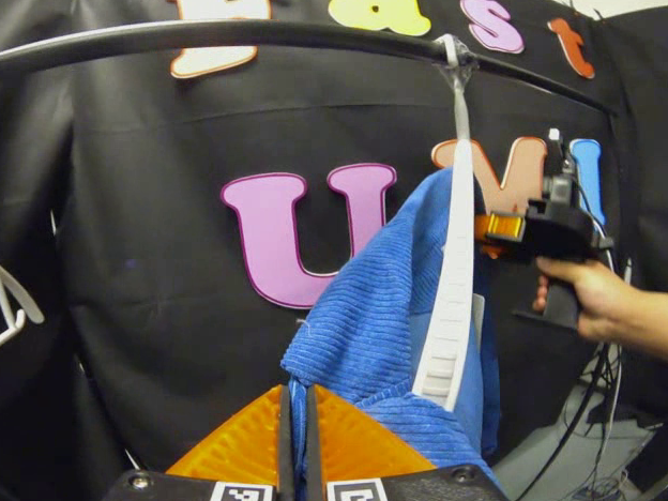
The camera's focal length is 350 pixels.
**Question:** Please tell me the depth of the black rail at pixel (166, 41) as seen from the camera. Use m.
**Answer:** ~0.110 m

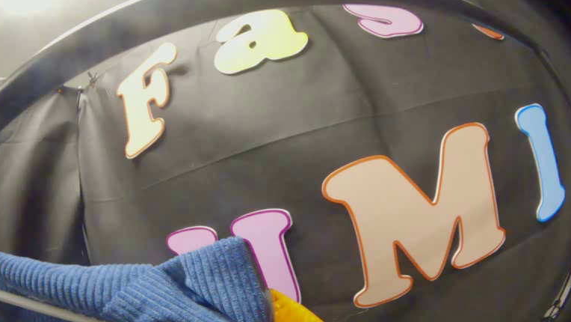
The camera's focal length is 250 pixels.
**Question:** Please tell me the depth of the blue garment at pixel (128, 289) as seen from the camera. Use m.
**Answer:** ~0.076 m

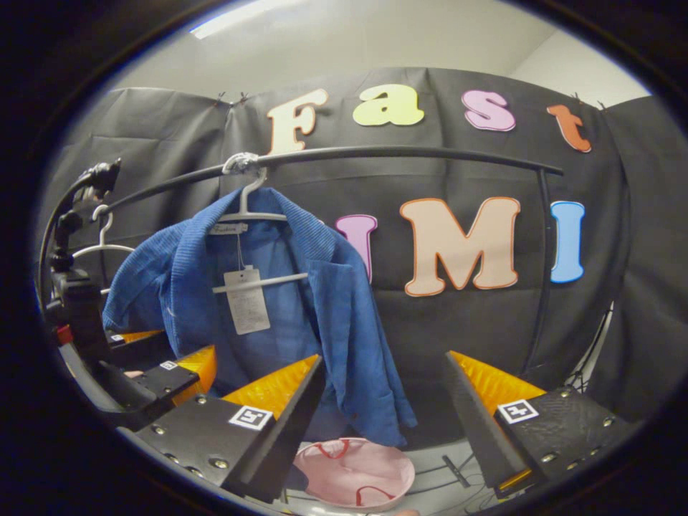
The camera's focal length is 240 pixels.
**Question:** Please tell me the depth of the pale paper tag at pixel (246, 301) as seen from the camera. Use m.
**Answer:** ~0.286 m

